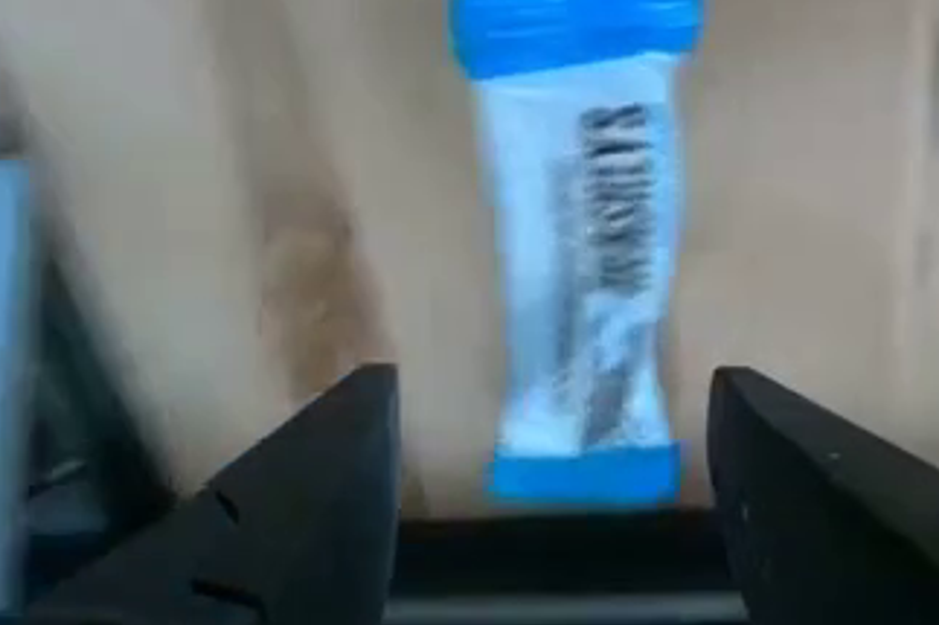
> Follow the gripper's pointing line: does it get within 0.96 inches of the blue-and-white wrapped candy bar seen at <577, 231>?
Yes.
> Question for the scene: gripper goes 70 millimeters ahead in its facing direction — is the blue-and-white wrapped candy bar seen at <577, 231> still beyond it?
No.
